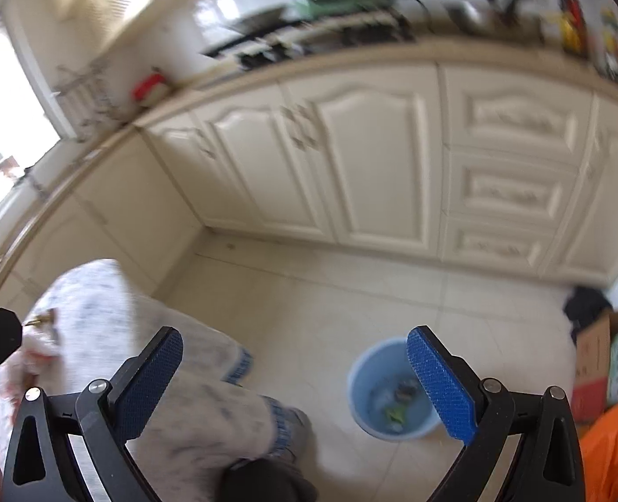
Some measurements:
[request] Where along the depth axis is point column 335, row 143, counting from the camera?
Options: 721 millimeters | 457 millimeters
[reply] 721 millimeters
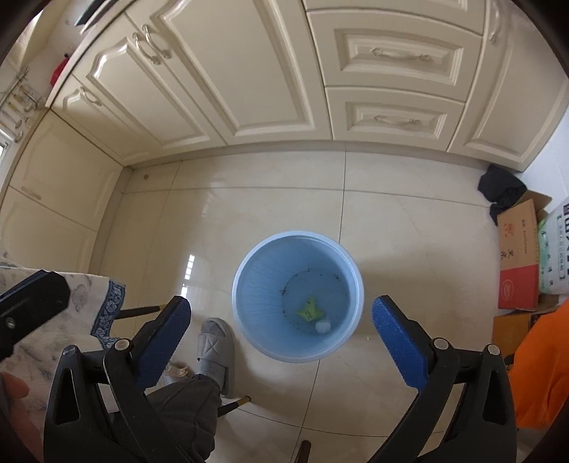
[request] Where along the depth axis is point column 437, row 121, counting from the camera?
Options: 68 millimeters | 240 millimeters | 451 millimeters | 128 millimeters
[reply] 451 millimeters
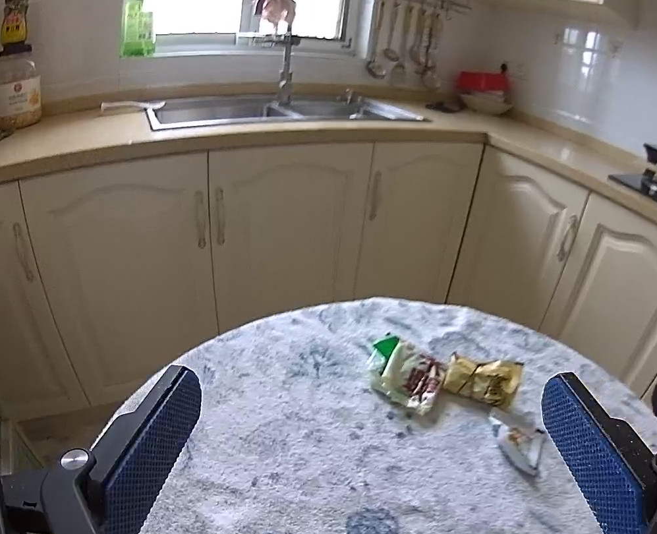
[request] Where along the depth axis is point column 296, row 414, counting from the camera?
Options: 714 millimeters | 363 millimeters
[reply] 363 millimeters
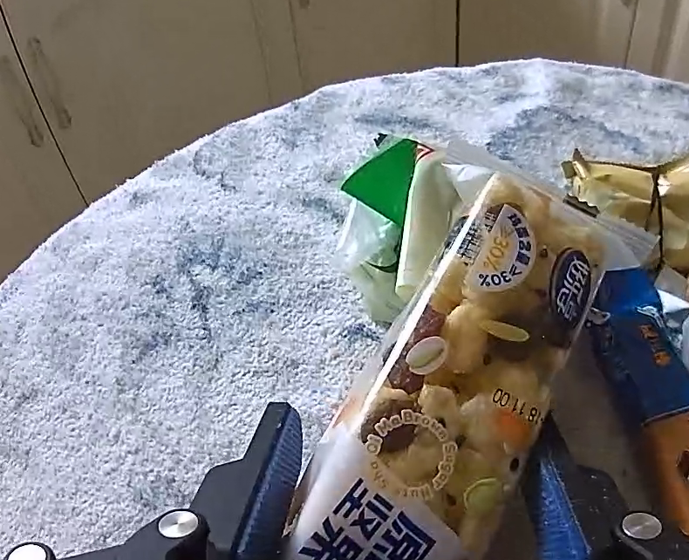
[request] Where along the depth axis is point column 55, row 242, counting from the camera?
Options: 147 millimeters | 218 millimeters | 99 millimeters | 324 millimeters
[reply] 218 millimeters
